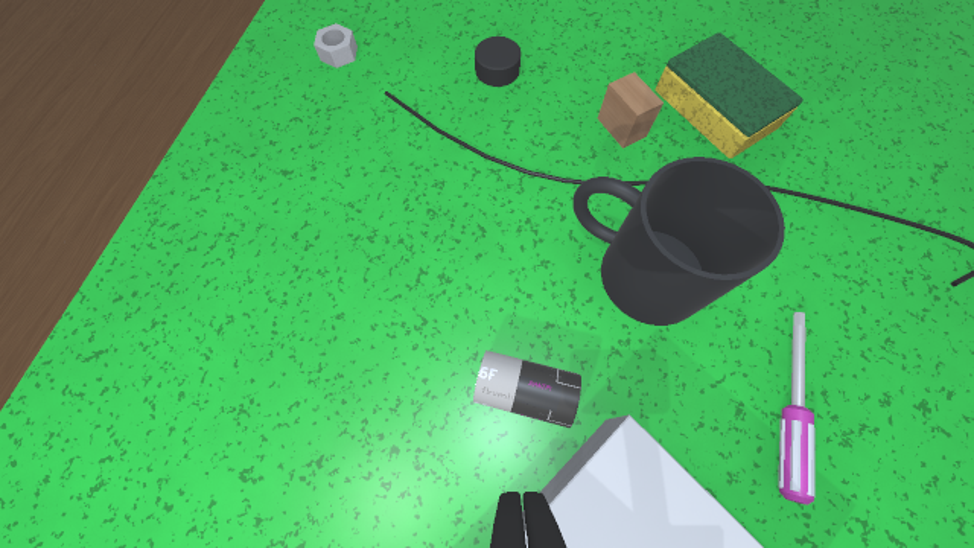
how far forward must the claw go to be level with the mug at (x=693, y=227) 174 millimetres
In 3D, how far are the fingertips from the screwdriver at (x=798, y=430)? 212 millimetres
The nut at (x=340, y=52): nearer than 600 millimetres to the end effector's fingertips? yes
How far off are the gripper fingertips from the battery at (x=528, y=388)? 112 millimetres
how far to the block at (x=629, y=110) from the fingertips 289 millimetres
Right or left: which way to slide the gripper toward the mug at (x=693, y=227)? right
